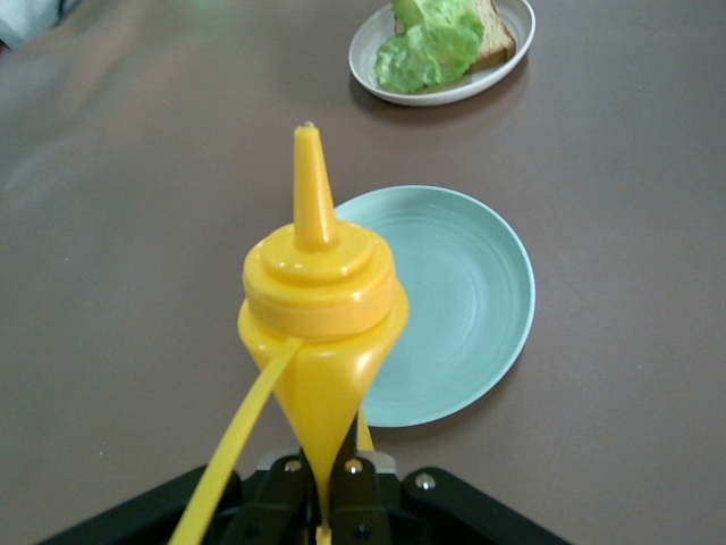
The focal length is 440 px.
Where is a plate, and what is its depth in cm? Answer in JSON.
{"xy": [465, 273], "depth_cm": 34.1}
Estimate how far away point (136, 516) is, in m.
0.096
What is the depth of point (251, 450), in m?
0.317
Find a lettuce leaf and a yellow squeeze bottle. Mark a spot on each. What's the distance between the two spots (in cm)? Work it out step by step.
Lettuce leaf: pixel (435, 50), depth: about 44.4 cm
Yellow squeeze bottle: pixel (323, 288), depth: about 10.8 cm
Difference across the image: about 24.5 cm
Depth difference = 44.4 - 10.8 = 33.6 cm
Distance = sqrt(difference across the image^2 + depth difference^2) = sqrt(24.5^2 + 33.6^2) = 41.6 cm
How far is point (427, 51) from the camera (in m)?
0.446
